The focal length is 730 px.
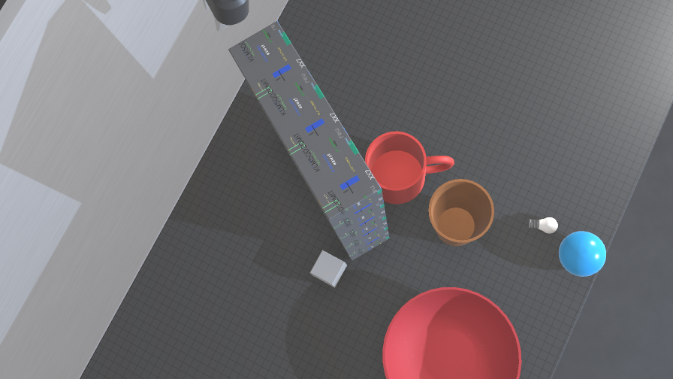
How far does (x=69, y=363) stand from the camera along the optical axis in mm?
1297

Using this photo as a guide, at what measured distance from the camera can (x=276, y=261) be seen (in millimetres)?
983

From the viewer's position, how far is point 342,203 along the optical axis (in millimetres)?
694

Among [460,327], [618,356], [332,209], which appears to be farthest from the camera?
[618,356]

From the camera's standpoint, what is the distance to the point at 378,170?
0.994 meters

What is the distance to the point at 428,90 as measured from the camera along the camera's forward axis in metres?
1.017

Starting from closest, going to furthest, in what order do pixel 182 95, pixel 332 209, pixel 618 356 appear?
pixel 332 209 < pixel 182 95 < pixel 618 356

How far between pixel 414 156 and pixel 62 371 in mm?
753

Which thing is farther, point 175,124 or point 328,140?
point 175,124

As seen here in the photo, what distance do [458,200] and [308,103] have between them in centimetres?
30.7

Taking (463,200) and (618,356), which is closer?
(463,200)

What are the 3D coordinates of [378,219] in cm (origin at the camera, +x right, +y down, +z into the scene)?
(4.8, 3.3, 81.9)

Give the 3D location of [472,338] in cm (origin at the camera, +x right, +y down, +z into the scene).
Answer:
(17.4, 19.0, 93.1)

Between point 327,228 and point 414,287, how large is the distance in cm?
14.0

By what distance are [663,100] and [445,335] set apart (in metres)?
0.431

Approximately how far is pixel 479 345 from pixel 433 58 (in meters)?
0.397

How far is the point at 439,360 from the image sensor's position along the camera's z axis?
0.929 metres

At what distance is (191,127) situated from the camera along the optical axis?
4.388 ft

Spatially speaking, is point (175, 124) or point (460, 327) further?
point (175, 124)

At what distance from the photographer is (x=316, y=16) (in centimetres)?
106.0

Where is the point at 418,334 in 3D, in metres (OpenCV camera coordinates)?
(0.105, 0.185, 0.936)

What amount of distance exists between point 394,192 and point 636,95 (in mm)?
363

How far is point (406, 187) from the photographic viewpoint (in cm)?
90.7
